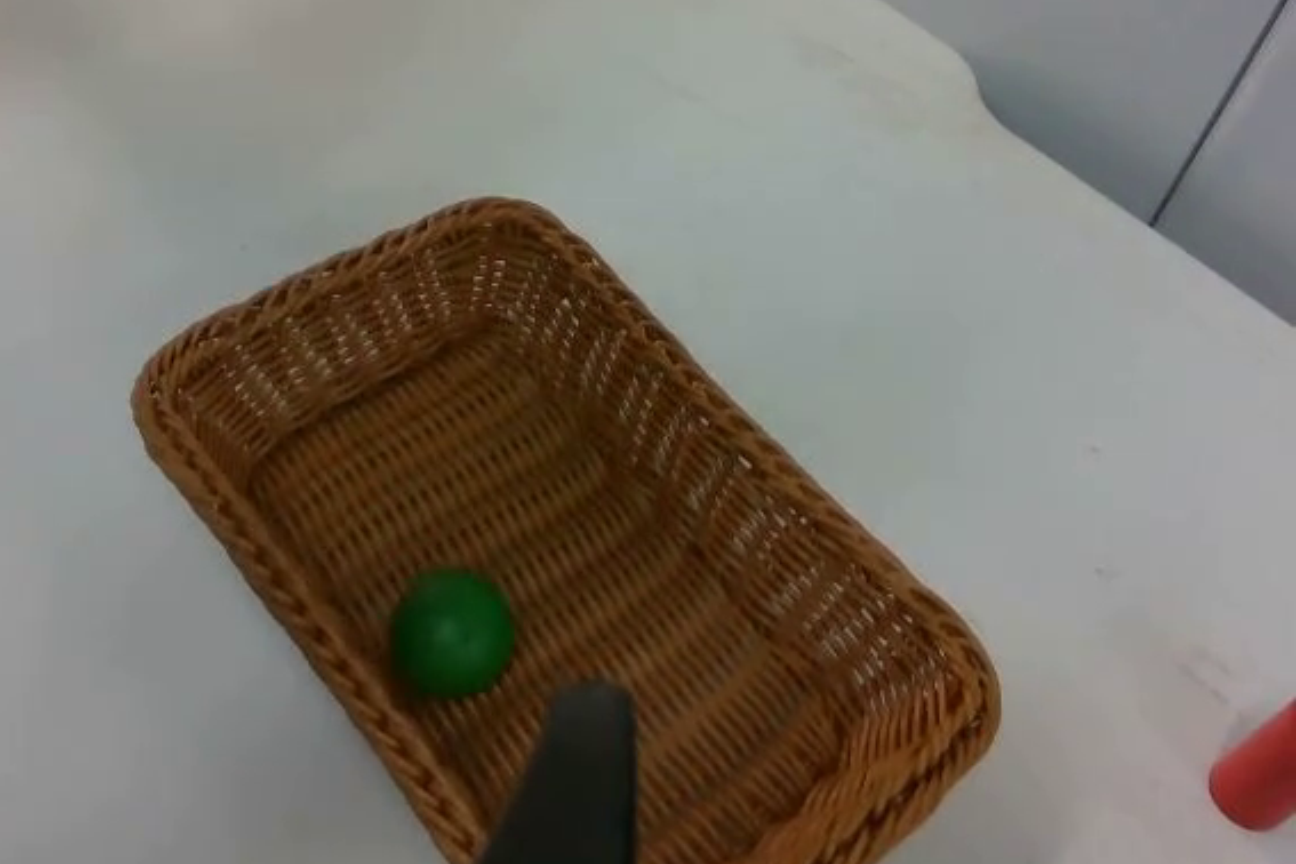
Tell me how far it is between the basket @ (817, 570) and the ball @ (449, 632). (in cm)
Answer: 13.8 cm
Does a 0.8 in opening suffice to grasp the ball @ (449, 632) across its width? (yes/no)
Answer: no
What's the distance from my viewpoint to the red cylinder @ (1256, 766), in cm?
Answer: 49.6 cm
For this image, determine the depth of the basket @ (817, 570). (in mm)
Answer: 514 mm
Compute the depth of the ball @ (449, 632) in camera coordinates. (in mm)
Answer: 483 mm
